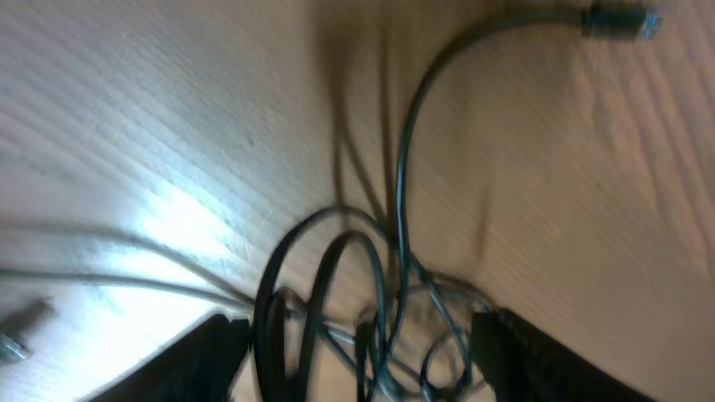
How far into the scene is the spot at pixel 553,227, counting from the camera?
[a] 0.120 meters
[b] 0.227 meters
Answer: b
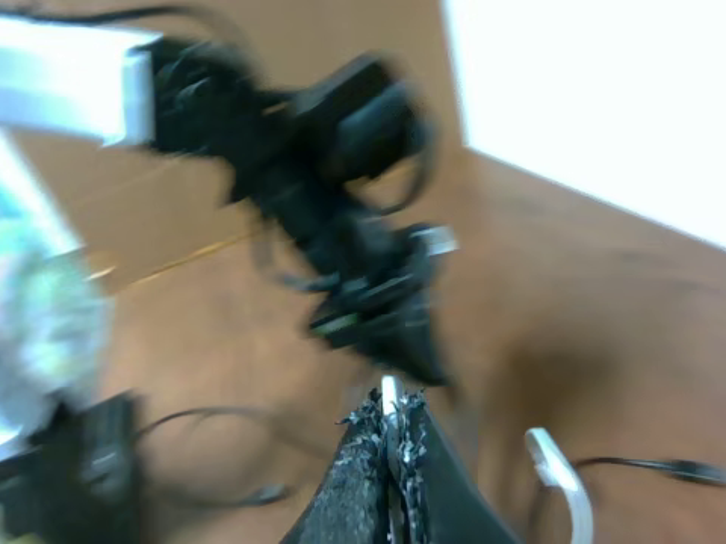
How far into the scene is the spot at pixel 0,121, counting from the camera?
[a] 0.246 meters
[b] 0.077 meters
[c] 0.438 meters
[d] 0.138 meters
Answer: a
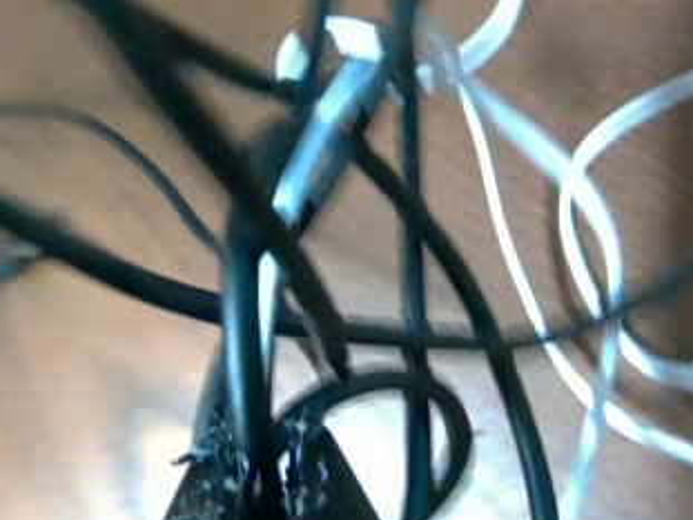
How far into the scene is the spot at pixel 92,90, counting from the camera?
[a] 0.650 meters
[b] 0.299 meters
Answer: b
